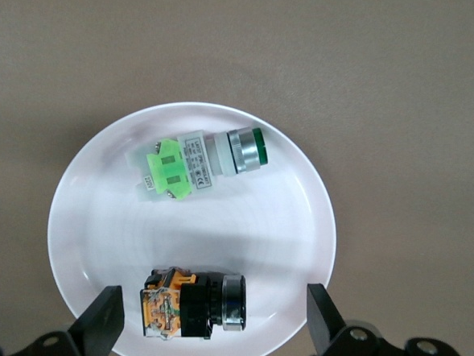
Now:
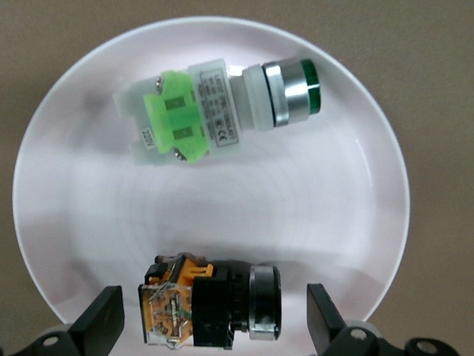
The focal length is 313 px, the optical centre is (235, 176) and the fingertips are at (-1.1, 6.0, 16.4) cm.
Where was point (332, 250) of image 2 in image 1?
[286, 260]
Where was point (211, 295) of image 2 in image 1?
[194, 297]
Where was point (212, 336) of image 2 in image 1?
[195, 328]
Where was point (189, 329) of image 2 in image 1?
[177, 323]
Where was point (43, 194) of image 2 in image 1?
[68, 220]
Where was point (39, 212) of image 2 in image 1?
[64, 233]
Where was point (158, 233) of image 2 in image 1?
[154, 250]
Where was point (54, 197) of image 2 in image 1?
[76, 222]
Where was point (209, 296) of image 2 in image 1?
[192, 298]
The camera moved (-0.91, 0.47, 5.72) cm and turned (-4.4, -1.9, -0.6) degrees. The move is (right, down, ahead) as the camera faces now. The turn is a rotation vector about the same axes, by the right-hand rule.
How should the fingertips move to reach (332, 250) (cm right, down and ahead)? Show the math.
In image 1: (286, 260)
Lens distortion: small
With the camera's turn undone = (286, 260) rotated by (4.4, 1.9, 0.6) degrees = (295, 236)
Shift in x = 295 - 332 = -37 px
Pixels from centre = 295 - 235 = 60 px
Depth = (focal length * move right - pixels from centre * move ahead) / shift = (313 * (-0.91) - 60 * 5.72) / (-37) = (-284.83 - 343.2) / (-37) = -628.03 / (-37) = 17.0 cm
Right of the camera = (x - centre x) * depth / focal length = (332 - 235) * 17.0 / 313 = 5.3 cm
Down from the camera = (y - centre y) * depth / focal length = (250 - 176) * 17.0 / 313 = 4.0 cm
Offset = (right, down, depth) - fingertips = (5.3, 4.0, 17.0) - (-1.1, 6.0, 16.4) = (6.4, -2.0, 0.6) cm
If I closed now, would that point be between the fingertips? no
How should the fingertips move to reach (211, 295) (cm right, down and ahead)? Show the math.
In image 1: (194, 297)
Lens distortion: small
With the camera's turn undone = (194, 297) rotated by (4.4, 1.9, 0.6) degrees = (204, 269)
Shift in y = 269 - 295 = -26 px
Pixels from centre = 269 - 176 = 93 px
Depth = (focal length * move down - pixels from centre * move ahead) / shift = (313 * 0.47 - 93 * 5.72) / (-26) = (147.11 - 531.96) / (-26) = -384.85 / (-26) = 14.8 cm
Right of the camera = (x - centre x) * depth / focal length = (211 - 235) * 14.8 / 313 = -1.1 cm
Down from the camera = (y - centre y) * depth / focal length = (295 - 176) * 14.8 / 313 = 5.6 cm
Offset = (right, down, depth) - fingertips = (-1.1, 5.6, 14.8) - (-1.1, 6.0, 16.4) = (0.0, -0.4, -1.6) cm
If I closed now, would that point be between the fingertips? yes
